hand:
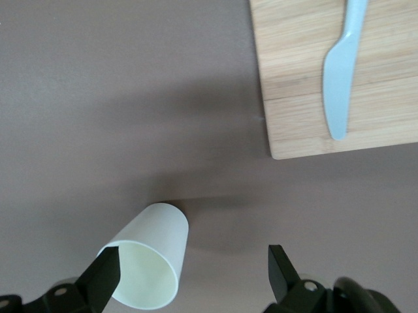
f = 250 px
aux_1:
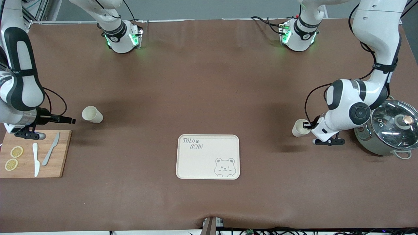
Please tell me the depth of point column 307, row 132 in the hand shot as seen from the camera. 222 mm
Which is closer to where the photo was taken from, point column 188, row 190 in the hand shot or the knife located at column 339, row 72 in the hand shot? the knife located at column 339, row 72 in the hand shot
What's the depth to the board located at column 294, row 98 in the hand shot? 214 mm
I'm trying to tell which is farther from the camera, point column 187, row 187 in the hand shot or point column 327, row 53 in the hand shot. point column 187, row 187 in the hand shot
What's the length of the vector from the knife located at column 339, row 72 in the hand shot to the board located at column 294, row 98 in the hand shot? 40 mm
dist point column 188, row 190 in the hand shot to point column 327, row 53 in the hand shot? 183 mm
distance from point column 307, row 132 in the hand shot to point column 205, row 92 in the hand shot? 98 mm
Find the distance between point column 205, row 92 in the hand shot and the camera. 235 mm
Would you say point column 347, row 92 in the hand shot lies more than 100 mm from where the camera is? yes
